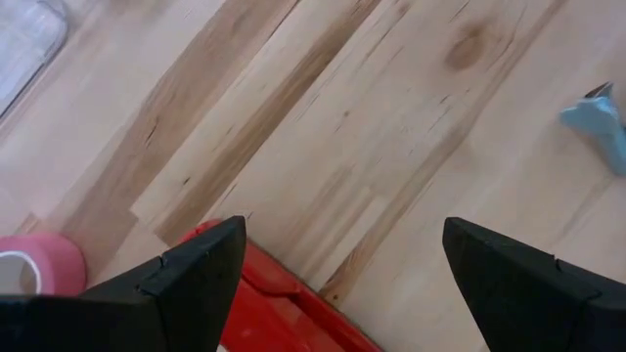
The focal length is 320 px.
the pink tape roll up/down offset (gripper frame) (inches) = down 2.2
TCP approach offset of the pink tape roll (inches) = 2.8
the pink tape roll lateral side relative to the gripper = left
